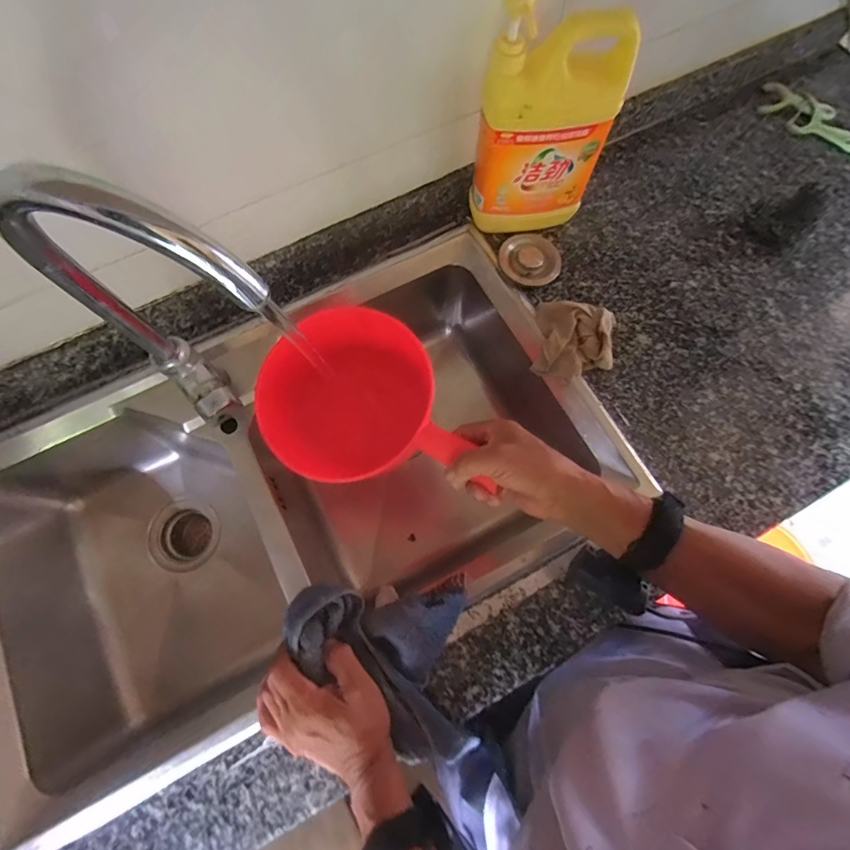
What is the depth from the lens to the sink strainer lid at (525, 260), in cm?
59.0
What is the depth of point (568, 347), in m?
0.528
